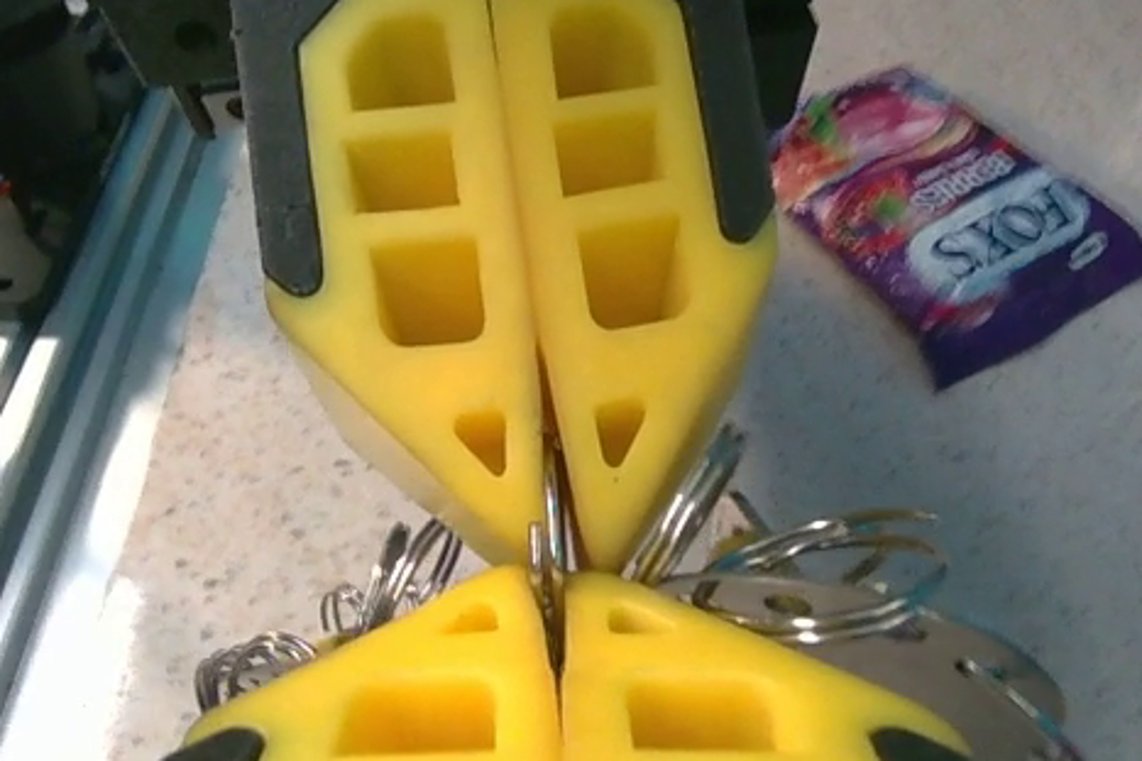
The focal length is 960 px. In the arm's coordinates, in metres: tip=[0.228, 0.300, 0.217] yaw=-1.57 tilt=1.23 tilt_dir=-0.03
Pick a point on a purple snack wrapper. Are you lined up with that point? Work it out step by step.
Purple snack wrapper: pixel (986, 245)
Going straight down, the gripper lands at: (560, 622)
Gap right in the image ≈ 0.195 m
Gap up in the image ≈ 0.240 m
Image right, in the arm's axes = (cos(yaw), sin(yaw)) = (cos(-1.57), sin(-1.57)) = (0.001, -1.000)
Image up, in the arm's axes = (-sin(yaw), cos(yaw)) = (1.000, 0.001)
Move = gap right × image right + gap up × image up = 0.195 × (0.001, -1.000) + 0.240 × (1.000, 0.001) = (0.240, -0.195) m
New position = tip + move = (0.228, 0.300) + (0.240, -0.195) = (0.468, 0.105) m
Distance to move = √(0.240² + (-0.195)²) = 0.309 m
Lined up (within 0.02 m)? 0.309 ≥ 0.02, so no
